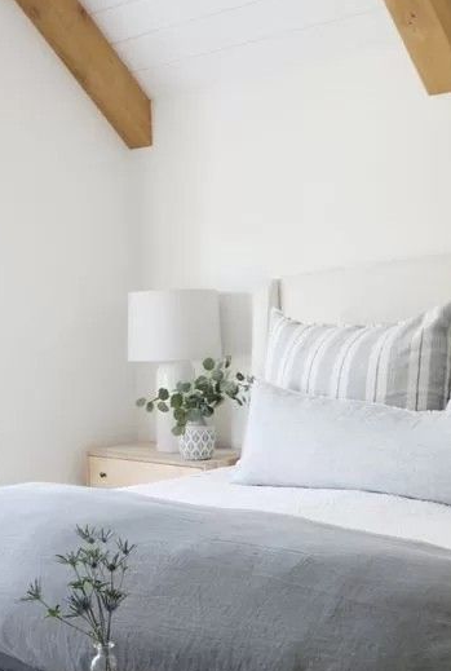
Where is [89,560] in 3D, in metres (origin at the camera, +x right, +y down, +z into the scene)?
(-0.22, 0.36, 1.55)

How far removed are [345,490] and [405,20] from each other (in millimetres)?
1496

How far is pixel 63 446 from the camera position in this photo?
13.7 feet

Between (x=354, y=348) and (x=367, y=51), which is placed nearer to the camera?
(x=354, y=348)

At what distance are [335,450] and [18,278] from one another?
74.4 inches

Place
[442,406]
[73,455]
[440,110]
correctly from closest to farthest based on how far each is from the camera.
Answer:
[442,406]
[440,110]
[73,455]

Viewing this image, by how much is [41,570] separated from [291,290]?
78.2 inches

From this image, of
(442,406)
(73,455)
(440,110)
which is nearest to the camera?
(442,406)

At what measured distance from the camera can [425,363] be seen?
111 inches

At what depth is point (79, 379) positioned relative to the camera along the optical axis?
423 centimetres

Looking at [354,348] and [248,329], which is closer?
[354,348]

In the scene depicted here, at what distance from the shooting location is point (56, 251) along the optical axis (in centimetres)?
415

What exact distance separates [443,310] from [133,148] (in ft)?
6.37

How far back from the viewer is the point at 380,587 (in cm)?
144

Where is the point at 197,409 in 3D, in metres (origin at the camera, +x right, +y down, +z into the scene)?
(-0.11, 0.28, 3.75)

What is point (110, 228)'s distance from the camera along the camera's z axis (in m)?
4.34

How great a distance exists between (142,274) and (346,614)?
3121 millimetres

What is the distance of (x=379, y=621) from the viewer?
1.38 meters

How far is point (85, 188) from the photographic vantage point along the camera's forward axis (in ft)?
13.9

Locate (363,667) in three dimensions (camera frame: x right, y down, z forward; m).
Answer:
(0.19, 0.45, 1.33)

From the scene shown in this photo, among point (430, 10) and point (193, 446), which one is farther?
point (193, 446)

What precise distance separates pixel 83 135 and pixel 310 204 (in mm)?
1112

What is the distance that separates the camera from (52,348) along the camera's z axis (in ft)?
13.6
